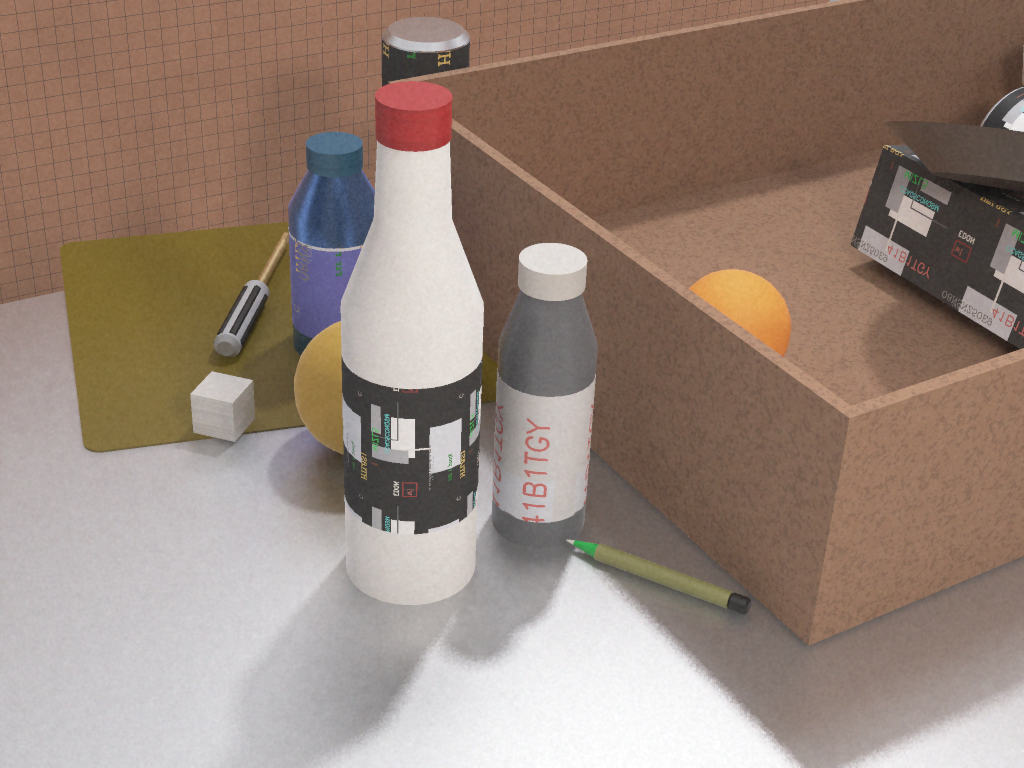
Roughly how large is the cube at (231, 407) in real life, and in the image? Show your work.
True size ~ 3.4 cm
Opposite edges: (191, 399), (254, 413)
Size in the image = sqrt((254 - 191)**2 + (413 - 399)**2) = 65 px
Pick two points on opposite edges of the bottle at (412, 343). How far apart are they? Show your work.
True size ~ 5.9 cm
Opposite edges: (341, 343), (482, 343)
Size in the image = 482 - 341 = 141 px
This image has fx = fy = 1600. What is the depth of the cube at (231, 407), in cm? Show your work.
Distance from the camera = focal length * true size / size in the image = 1600 * 3.4 / 65 = 83.7 cm
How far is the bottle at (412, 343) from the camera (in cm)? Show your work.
Distance from the camera = focal length * true size / size in the image = 1600 * 5.9 / 141 = 67.0 cm
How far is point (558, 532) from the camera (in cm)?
75.4
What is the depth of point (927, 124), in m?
0.848
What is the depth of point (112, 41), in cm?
122.4
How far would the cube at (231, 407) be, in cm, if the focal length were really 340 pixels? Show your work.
Distance from the camera = focal length * true size / size in the image = 340 * 3.4 / 65 = 17.8 cm
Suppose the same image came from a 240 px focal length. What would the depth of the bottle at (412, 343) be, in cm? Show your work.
Distance from the camera = focal length * true size / size in the image = 240 * 5.9 / 141 = 10.0 cm
